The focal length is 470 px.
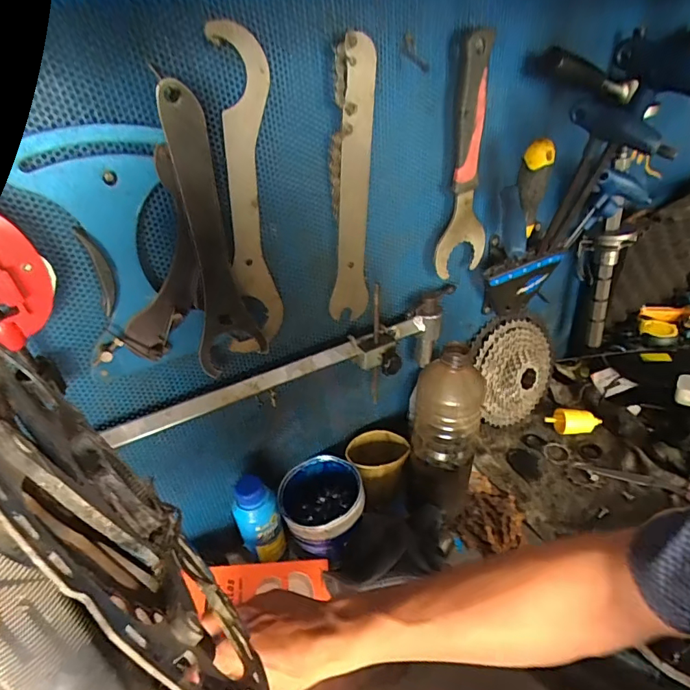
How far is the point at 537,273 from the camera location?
0.608 meters

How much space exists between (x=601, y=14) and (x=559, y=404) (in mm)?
538

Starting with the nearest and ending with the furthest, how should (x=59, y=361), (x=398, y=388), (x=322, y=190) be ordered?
(x=59, y=361) → (x=322, y=190) → (x=398, y=388)

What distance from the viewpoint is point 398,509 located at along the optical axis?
2.052ft

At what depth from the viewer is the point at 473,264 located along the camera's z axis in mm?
580

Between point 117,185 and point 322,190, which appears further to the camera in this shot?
point 322,190

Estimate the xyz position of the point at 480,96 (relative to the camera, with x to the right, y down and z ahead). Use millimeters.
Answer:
(133, -243, 457)

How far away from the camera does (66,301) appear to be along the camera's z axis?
1.210 feet

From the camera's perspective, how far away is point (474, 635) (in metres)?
0.376

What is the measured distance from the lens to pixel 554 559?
361mm

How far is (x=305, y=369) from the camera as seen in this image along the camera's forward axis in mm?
501

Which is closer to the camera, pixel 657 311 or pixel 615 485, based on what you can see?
pixel 615 485

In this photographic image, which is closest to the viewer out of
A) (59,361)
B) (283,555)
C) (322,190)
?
(59,361)

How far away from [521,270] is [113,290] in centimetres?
45.5

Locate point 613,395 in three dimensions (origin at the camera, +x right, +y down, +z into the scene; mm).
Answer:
(434, 81, 753)

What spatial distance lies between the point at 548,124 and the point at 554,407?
433 millimetres

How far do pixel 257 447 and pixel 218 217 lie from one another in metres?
0.285

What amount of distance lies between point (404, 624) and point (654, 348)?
2.116ft

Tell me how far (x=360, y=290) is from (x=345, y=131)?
0.165 m

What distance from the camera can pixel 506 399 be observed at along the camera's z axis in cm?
69.2

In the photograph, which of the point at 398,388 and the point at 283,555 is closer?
the point at 283,555

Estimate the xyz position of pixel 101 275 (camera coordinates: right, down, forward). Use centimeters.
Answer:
(-18.6, -5.3, 35.6)

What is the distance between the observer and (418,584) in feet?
1.348
